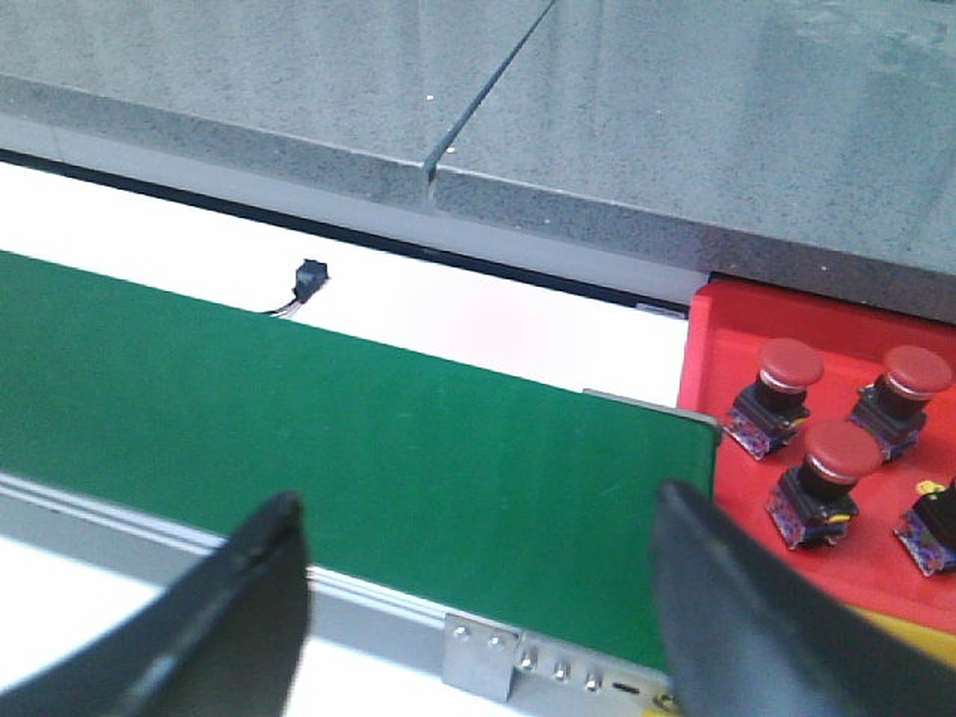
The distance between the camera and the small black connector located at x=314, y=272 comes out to 594 mm.
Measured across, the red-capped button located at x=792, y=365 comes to 35 mm.
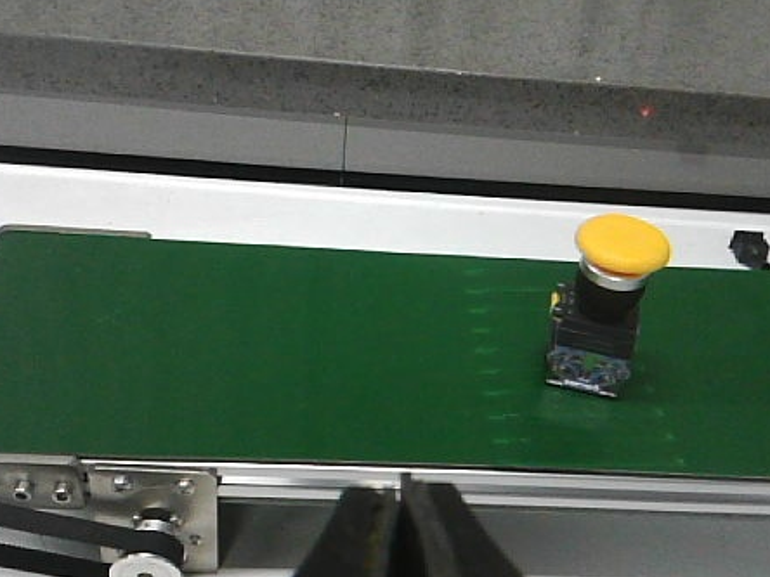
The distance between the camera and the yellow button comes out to 342 mm.
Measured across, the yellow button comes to 37 mm.
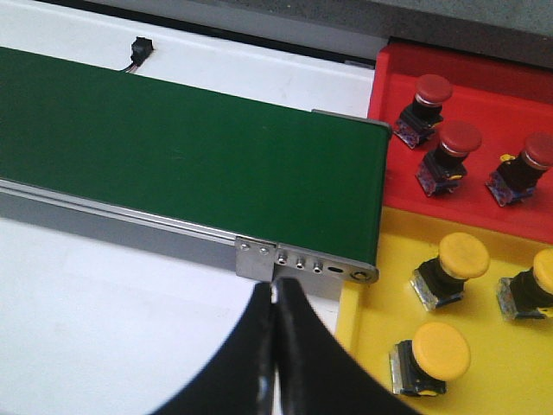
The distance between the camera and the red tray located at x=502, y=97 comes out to 536 mm.
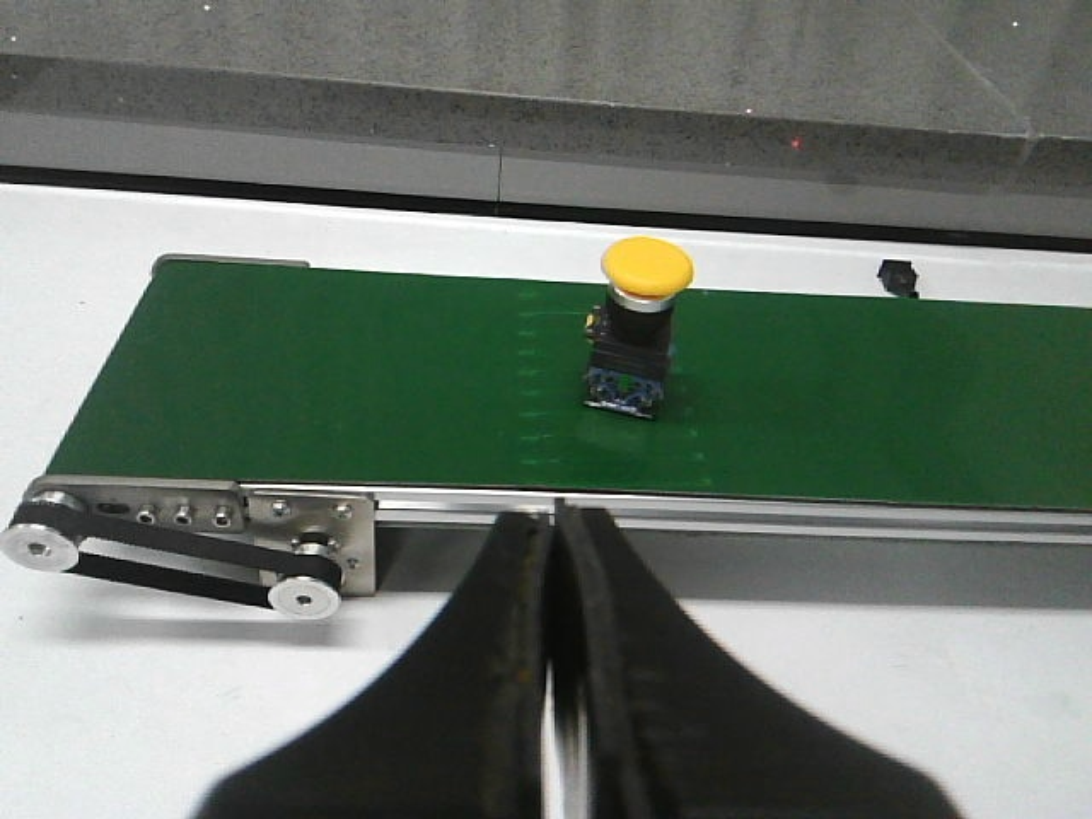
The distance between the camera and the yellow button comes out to 337 mm.
